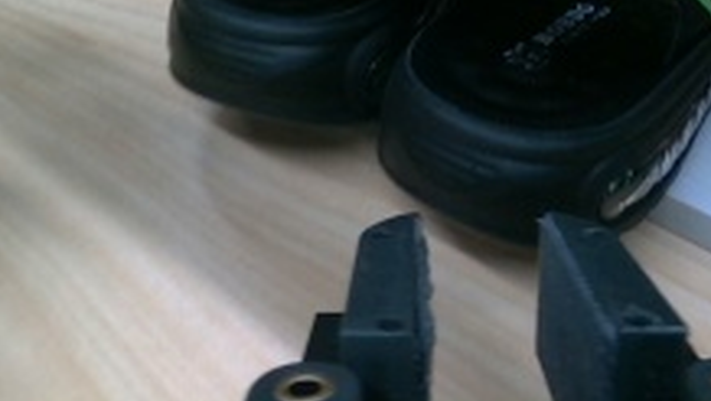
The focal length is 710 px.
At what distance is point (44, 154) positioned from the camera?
0.229 meters

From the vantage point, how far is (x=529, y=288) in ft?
0.582

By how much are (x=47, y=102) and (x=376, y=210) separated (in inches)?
4.76

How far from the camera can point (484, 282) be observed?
0.180 m

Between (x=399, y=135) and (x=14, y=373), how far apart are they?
111 mm

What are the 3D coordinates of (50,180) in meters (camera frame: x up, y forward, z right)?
(0.006, 0.222, -0.090)

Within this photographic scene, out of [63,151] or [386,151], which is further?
[63,151]

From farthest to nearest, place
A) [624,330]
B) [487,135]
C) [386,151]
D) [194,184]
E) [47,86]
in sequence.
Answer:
1. [47,86]
2. [194,184]
3. [386,151]
4. [487,135]
5. [624,330]

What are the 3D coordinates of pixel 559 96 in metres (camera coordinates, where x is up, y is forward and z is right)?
(0.023, 0.155, 0.046)

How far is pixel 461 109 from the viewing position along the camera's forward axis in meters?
0.155

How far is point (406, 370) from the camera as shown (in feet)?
0.239

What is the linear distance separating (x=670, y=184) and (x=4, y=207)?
0.187 m

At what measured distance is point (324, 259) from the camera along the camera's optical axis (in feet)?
0.628

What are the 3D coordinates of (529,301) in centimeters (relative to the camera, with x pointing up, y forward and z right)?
(-2.6, 17.5, 4.4)

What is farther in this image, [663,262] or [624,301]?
[663,262]

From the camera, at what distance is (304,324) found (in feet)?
0.589

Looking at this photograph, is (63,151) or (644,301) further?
(63,151)

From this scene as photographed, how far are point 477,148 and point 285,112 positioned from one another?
2.37 inches

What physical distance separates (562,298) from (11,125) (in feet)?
0.681

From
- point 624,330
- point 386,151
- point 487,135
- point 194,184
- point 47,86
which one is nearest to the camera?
point 624,330

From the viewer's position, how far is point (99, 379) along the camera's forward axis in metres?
0.177

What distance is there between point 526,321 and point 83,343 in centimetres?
11.1

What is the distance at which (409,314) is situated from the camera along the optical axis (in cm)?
7.6
